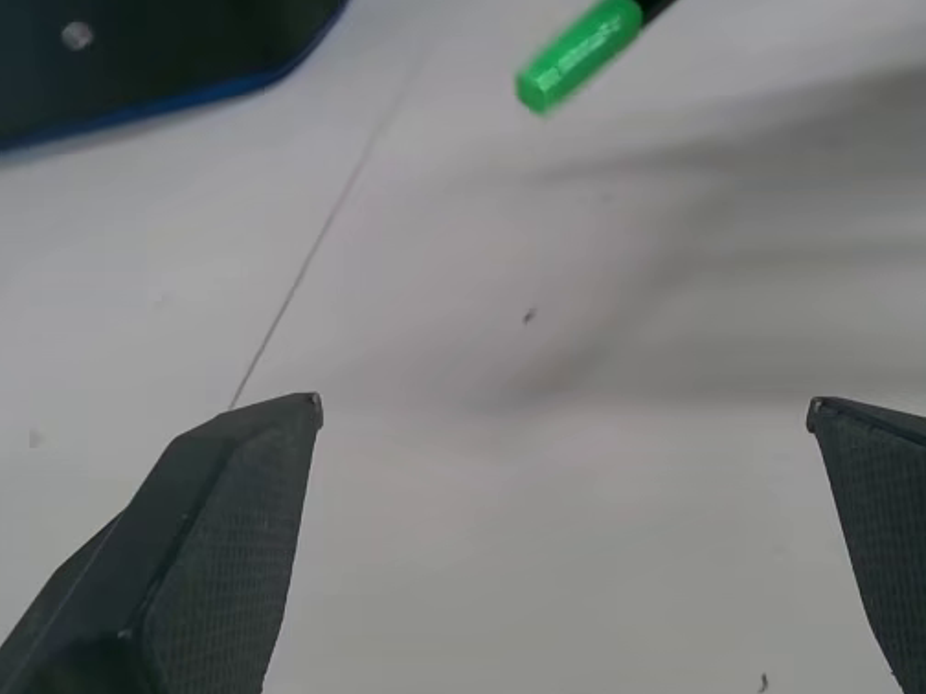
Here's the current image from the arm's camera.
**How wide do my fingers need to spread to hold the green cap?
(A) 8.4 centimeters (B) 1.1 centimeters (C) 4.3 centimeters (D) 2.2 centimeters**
(B)

